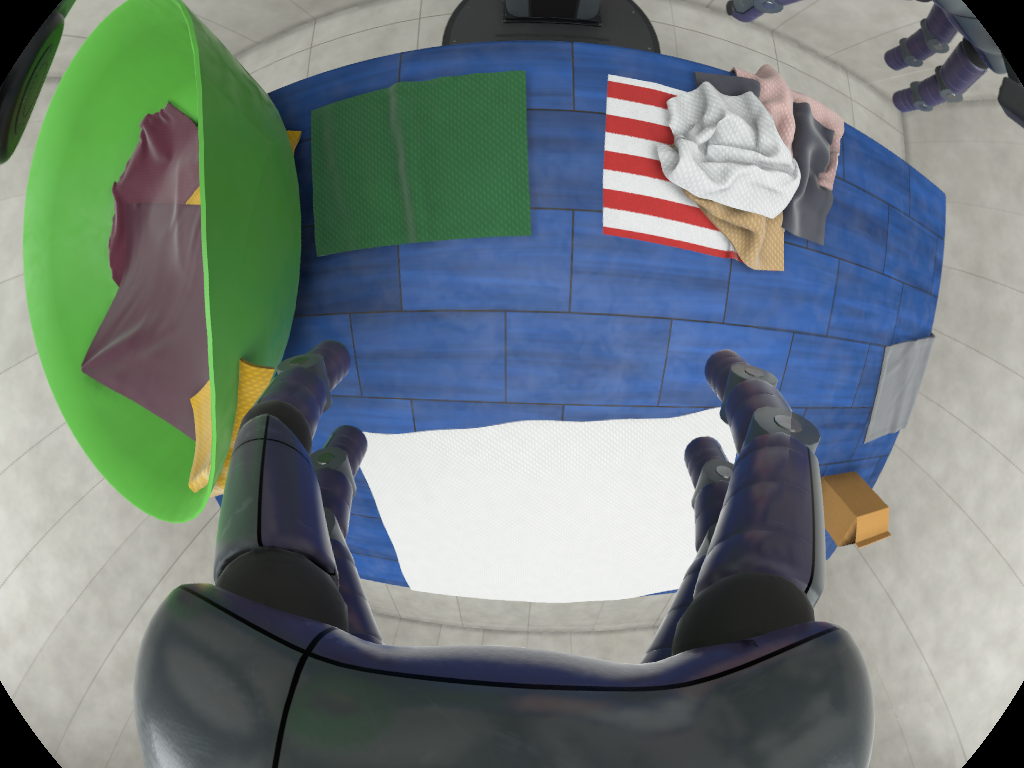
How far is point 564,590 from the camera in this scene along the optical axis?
2.213ft

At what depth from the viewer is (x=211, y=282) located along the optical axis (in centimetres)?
17.8

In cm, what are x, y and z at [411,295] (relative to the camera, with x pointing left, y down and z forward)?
(13.1, -11.6, 44.4)

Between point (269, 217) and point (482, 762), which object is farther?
point (269, 217)

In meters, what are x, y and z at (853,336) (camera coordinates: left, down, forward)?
(-0.590, -0.082, 0.411)

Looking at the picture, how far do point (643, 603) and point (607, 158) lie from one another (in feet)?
7.690

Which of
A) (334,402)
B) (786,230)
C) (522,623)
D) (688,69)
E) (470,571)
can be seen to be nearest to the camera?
(688,69)

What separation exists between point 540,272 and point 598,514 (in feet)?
1.341

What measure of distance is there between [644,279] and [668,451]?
0.269 meters

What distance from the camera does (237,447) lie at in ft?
0.213

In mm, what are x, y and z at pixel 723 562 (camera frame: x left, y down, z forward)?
(-33, 28, 44)

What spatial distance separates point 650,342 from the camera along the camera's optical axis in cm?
45.0

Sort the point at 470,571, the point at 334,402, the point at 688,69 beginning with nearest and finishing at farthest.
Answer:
the point at 688,69 → the point at 334,402 → the point at 470,571

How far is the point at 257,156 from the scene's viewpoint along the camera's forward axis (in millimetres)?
215

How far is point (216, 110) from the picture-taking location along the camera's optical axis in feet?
0.458

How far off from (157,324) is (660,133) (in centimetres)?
85.7

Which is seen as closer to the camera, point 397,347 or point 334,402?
point 397,347

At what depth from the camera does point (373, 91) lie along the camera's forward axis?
0.326m

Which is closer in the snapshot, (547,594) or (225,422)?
(225,422)

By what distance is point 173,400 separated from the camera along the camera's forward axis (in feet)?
1.320

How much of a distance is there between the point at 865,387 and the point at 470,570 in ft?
2.880

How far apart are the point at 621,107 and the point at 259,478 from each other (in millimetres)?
483

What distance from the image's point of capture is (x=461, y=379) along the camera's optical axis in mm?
488
